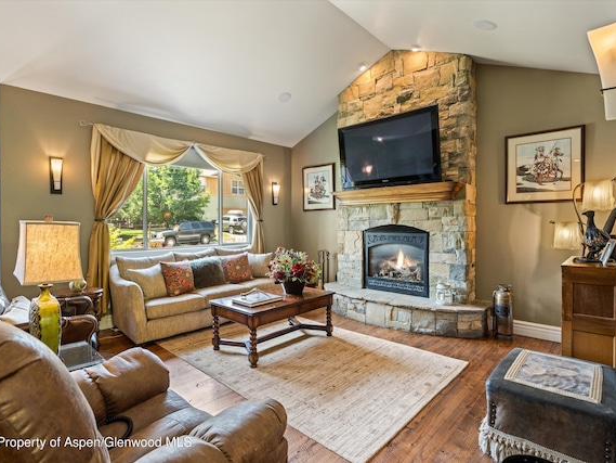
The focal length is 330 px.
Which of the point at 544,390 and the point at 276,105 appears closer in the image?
the point at 544,390

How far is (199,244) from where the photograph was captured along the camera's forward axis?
5273mm

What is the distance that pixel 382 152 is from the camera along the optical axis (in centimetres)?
447

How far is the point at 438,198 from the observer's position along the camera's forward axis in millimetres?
4081

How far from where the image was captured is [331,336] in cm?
379

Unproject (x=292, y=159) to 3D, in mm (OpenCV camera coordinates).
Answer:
(-305, -1406, 6490)

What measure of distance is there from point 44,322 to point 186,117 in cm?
388

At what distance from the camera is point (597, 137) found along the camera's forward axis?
3.49 m

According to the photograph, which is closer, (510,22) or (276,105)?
(510,22)

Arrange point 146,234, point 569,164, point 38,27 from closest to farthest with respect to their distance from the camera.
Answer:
point 38,27 → point 569,164 → point 146,234

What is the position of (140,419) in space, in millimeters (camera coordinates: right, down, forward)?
(-714, 796, 1386)

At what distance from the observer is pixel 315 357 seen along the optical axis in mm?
3233

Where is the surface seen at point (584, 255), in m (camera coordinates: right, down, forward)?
(2.51, 0.22, 3.08)

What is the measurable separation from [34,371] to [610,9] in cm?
383

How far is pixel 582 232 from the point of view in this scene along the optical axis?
328 centimetres

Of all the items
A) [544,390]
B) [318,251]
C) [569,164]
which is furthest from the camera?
[318,251]

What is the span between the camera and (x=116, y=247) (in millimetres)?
4392

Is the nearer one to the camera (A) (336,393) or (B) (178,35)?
(A) (336,393)

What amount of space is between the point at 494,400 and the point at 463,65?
3.69 m

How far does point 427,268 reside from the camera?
4.35 meters

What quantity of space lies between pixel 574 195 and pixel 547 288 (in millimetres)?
1065

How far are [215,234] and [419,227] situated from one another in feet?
10.6

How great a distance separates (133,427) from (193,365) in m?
1.83
